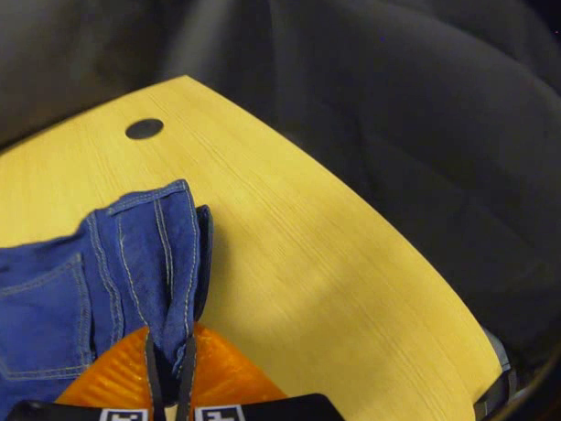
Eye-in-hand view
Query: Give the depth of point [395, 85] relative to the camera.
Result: I'd say 481 millimeters.
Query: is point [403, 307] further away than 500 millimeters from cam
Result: No.
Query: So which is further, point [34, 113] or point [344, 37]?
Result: Point [344, 37] is farther.
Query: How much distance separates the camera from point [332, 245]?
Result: Estimated at 265 millimeters.
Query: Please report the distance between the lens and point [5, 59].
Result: Roughly 210 millimeters.
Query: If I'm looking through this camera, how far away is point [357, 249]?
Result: Approximately 265 millimeters.
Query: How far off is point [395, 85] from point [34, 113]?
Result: My estimate is 627 millimeters.
